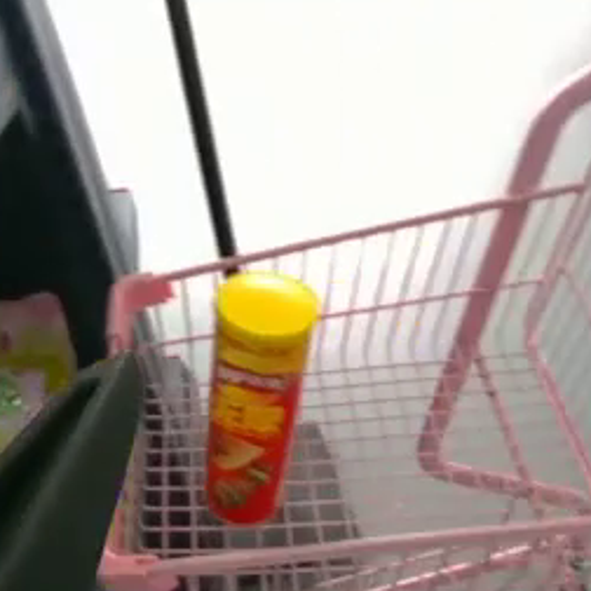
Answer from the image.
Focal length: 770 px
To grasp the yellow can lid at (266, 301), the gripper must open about 6.5 cm.
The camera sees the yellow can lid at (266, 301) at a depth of 50.4 cm.
